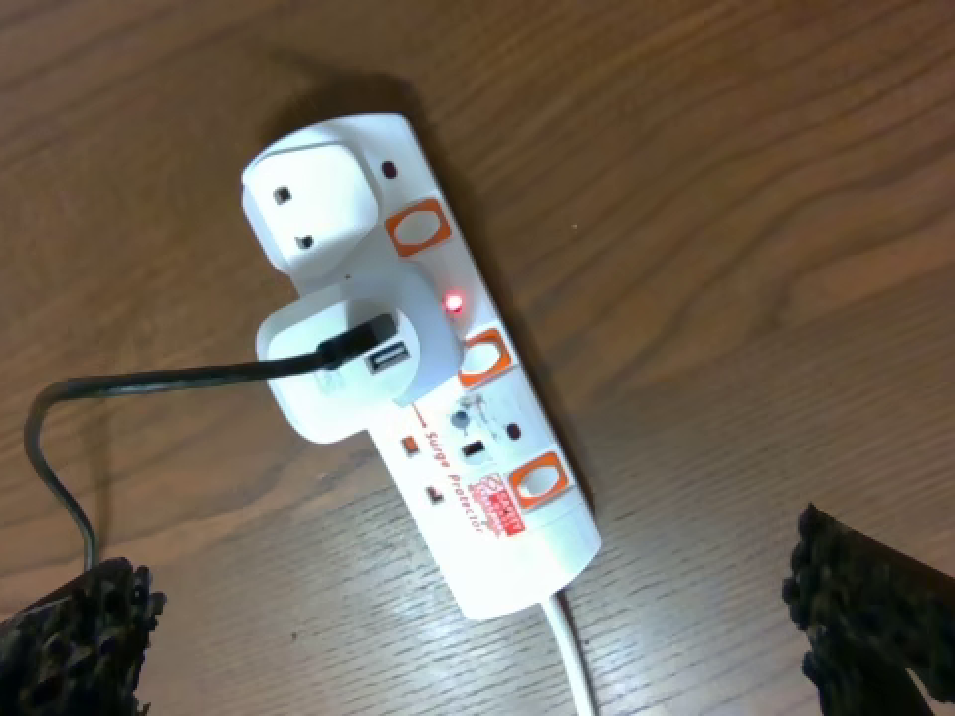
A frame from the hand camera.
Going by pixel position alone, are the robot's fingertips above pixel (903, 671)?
yes
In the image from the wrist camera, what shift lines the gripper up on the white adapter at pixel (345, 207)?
left: 38 mm, up: 22 mm
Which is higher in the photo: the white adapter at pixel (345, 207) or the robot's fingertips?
the white adapter at pixel (345, 207)
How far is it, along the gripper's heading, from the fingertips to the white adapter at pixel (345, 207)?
167 mm
